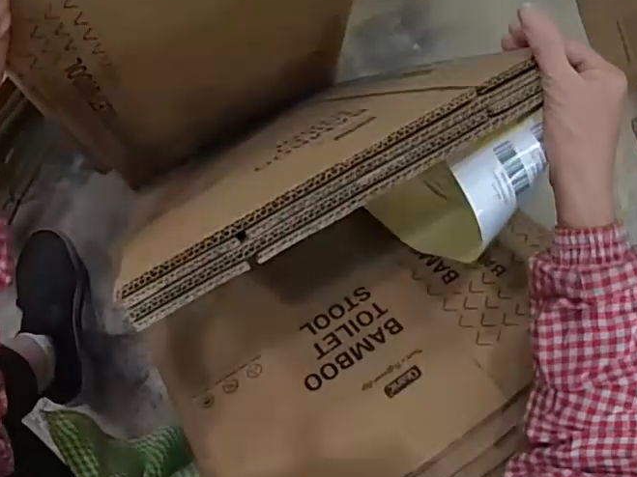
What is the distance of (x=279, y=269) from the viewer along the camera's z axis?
62.1 centimetres

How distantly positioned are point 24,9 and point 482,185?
0.317 metres

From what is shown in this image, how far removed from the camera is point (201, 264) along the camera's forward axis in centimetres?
31.8

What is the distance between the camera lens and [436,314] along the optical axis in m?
0.521

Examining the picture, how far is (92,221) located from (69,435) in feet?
1.117

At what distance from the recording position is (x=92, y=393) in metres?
0.751

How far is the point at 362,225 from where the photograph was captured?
0.627 meters

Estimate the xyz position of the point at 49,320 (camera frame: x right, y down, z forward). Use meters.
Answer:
(-0.337, 0.103, 0.691)

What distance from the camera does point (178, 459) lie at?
1.860ft

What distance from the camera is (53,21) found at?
0.362 m

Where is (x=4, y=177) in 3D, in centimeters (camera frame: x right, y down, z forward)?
(-40.3, -8.5, 69.3)

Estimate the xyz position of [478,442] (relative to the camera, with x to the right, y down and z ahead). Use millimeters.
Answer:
(131, 156, 438)

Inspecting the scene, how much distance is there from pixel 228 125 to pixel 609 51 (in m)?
0.646

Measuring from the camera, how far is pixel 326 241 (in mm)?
627

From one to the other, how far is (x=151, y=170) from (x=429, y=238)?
1.237 ft

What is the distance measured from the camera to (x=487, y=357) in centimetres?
47.4
